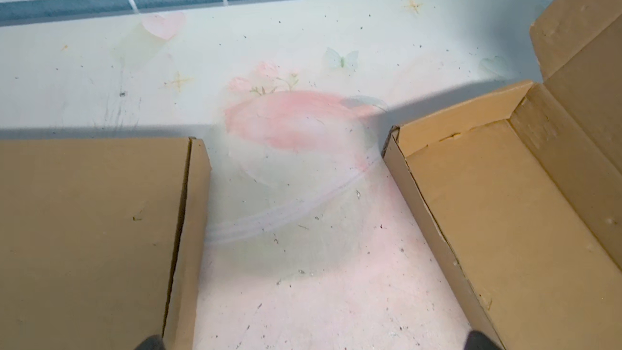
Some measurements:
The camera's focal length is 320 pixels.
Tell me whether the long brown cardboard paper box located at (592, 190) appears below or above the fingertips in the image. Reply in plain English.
In the image, the long brown cardboard paper box located at (592, 190) is above the fingertips.
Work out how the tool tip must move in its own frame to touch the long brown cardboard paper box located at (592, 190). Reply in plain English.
Shift 10.5 in to the right, 2.7 in down and 7.6 in forward.
